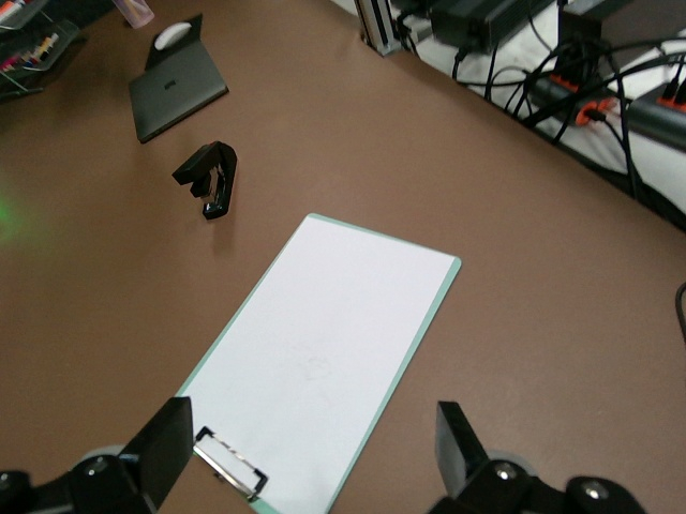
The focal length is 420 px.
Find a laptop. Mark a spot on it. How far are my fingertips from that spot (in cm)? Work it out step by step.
Where the fingertips would meet: pixel (318, 409), depth ≈ 16.4 cm
Laptop: pixel (184, 80), depth ≈ 92.4 cm
Forward = object depth − fingertip depth = 92.4 − 16.4 = 76.0 cm
Right of the fingertips ≈ -35.0 cm
Down from the fingertips ≈ -46.0 cm
Total distance = √(forward² + right² + down²) = √(76.0² + (-35.0)² + (-46.0)²) = 95.5 cm
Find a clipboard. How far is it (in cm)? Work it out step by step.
Pixel: (292, 388)
Edges: (235, 486), (372, 231)
Span in the image = √((372 − 235)² + (486 − 231)²) = 289 px
Physical span ≈ 30.5 cm
Depth = focal length × physical span / span in the image = 420 × 30.5 / 289 = 44.3 cm
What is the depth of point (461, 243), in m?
0.455
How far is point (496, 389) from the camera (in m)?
0.360
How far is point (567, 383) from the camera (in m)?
0.344
